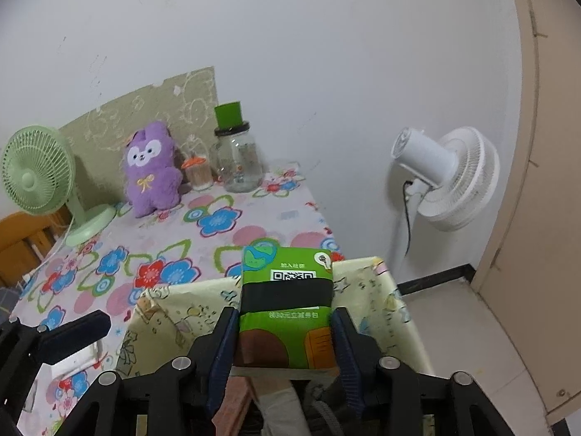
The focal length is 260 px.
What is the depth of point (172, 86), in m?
0.476
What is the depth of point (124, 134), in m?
0.515
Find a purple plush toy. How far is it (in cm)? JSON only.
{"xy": [152, 181], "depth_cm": 48.4}
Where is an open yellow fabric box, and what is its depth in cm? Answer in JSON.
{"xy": [374, 292], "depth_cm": 18.5}
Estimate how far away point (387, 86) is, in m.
0.539
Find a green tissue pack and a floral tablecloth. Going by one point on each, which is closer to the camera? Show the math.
Green tissue pack: at (286, 292), depth ~ 12.4 cm
Floral tablecloth: at (187, 248), depth ~ 39.6 cm
Comparison: 12.4 < 39.6
Answer: green tissue pack
